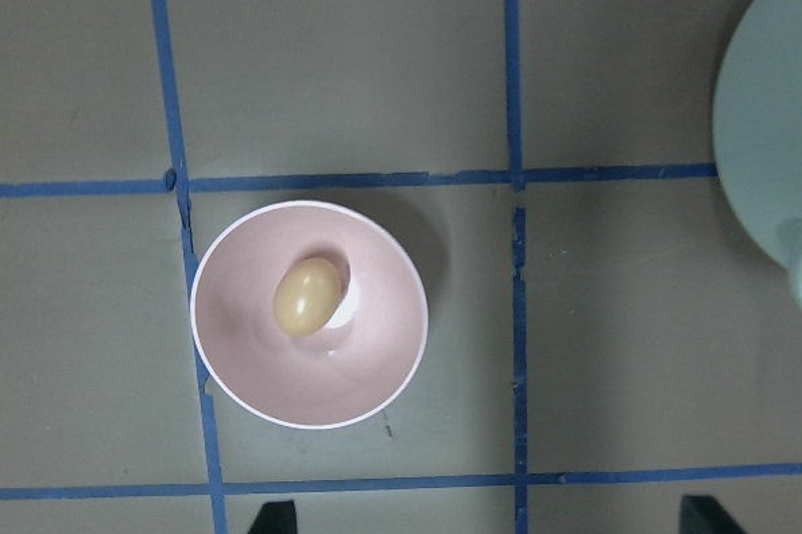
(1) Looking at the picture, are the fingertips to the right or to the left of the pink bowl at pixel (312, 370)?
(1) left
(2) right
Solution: (2) right
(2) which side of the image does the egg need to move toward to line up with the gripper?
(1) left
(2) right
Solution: (2) right
